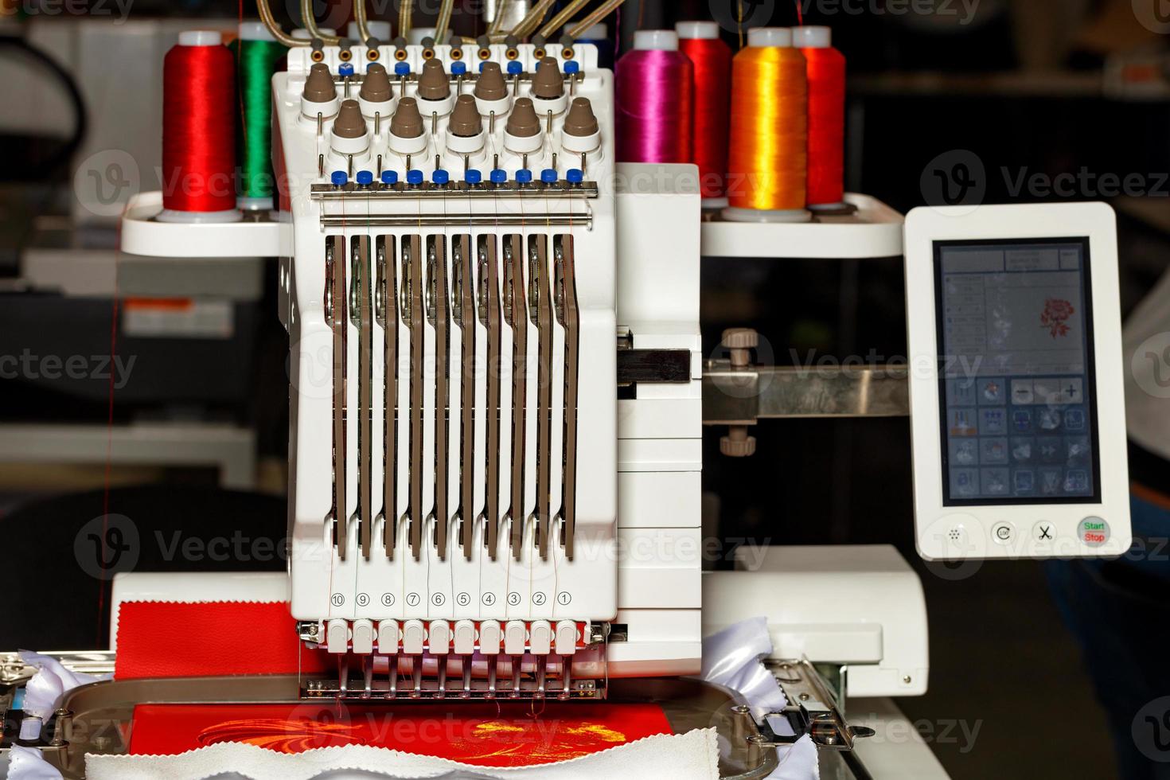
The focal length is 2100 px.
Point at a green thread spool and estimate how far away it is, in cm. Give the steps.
Position in the image: (258, 114)
Endpoints: (255, 209), (258, 22)
Apparent size = √((258 - 255)² + (209 - 22)²) = 187 px
Real size ≈ 11.7 cm
Distance from the camera = focal length × real size / apparent size = 2100 × 11.7 / 187 = 131.4 cm
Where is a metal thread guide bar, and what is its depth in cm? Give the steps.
Position in the image: (455, 191)
Endpoints: (310, 191), (595, 189)
Apparent size = √((595 - 310)² + (191 - 189)²) = 285 px
Real size ≈ 14.6 cm
Distance from the camera = focal length × real size / apparent size = 2100 × 14.6 / 285 = 107.6 cm
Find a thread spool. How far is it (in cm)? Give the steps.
Position in the image: (768, 130)
Endpoints: (766, 221), (770, 27)
Apparent size = √((770 - 766)² + (221 - 27)²) = 194 px
Real size ≈ 12.1 cm
Distance from the camera = focal length × real size / apparent size = 2100 × 12.1 / 194 = 131.0 cm
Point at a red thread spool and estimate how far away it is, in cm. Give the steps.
Position in the image: (198, 131)
Endpoints: (198, 30), (198, 220)
Apparent size = 220 - 30 = 190 px
Real size ≈ 11.6 cm
Distance from the camera = focal length × real size / apparent size = 2100 × 11.6 / 190 = 128.2 cm
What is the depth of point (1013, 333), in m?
1.21
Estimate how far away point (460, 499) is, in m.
1.07
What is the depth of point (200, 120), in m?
1.28
